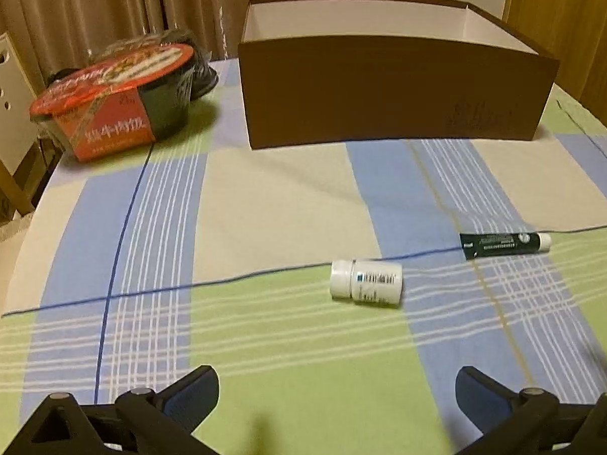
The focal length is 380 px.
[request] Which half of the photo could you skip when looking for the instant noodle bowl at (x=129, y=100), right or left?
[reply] right
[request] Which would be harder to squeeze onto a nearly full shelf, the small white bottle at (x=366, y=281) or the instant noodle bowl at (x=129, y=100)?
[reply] the instant noodle bowl
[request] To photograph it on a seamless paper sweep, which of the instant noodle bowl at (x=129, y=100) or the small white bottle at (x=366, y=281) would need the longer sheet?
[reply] the instant noodle bowl
